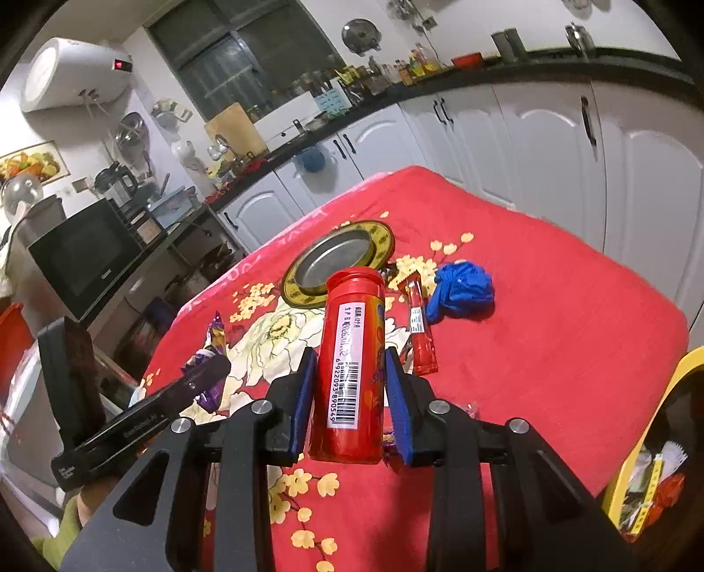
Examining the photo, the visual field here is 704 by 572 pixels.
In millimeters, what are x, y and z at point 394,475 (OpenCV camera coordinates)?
(34, 141, 167)

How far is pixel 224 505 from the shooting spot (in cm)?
4.1

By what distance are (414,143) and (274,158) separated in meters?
0.829

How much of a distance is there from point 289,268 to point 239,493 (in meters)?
0.447

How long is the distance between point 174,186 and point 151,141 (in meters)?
0.402

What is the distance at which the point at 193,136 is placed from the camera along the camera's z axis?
156.8cm

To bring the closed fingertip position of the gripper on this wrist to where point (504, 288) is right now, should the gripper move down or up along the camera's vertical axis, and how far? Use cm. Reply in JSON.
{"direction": "up", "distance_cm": 3.7}

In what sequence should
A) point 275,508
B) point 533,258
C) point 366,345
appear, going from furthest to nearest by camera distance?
point 533,258
point 275,508
point 366,345

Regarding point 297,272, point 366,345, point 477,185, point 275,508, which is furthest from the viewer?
point 477,185

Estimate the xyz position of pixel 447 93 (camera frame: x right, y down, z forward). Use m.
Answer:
(0.404, -0.810, 0.852)

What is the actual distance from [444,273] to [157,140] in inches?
79.06

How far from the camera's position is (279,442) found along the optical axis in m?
0.068

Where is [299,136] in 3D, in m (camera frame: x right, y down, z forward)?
(-0.372, -1.123, 1.743)

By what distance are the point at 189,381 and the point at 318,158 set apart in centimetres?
143.2

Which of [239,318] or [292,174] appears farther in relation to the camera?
[292,174]

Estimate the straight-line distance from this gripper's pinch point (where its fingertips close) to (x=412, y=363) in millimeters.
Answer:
122

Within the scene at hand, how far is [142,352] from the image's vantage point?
70.9cm

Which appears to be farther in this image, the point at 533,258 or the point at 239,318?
the point at 239,318

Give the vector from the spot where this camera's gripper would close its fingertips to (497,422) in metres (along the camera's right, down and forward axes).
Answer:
(0.107, 0.061, 0.030)

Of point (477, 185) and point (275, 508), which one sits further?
point (477, 185)

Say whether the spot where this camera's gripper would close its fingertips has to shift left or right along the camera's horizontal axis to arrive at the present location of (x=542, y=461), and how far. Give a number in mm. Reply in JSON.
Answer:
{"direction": "right", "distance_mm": 54}

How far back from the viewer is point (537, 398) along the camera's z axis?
153 millimetres

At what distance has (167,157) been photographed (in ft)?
4.464

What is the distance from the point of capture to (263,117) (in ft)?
5.464

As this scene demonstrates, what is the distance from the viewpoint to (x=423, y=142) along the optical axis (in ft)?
4.544

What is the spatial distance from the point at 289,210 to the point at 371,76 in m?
1.217

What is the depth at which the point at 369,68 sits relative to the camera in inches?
59.96
